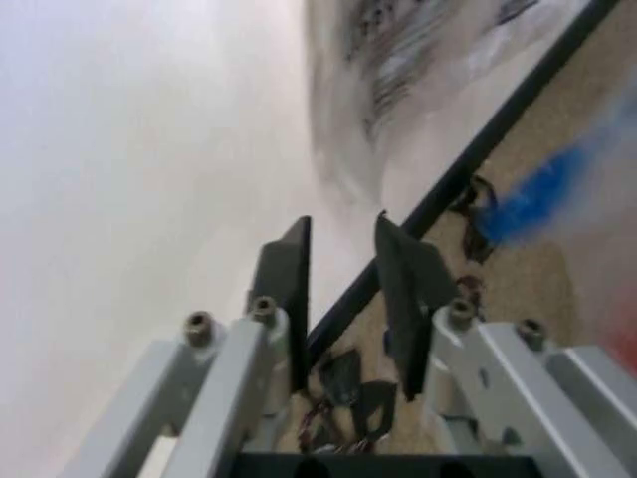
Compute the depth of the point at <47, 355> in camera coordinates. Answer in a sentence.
It's roughly 26.8 centimeters from the lens.
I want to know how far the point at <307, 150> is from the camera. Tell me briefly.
Roughly 33.0 centimeters.
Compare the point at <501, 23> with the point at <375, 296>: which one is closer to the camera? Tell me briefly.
the point at <501, 23>
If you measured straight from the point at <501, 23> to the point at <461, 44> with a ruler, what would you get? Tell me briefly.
~4.6 centimeters
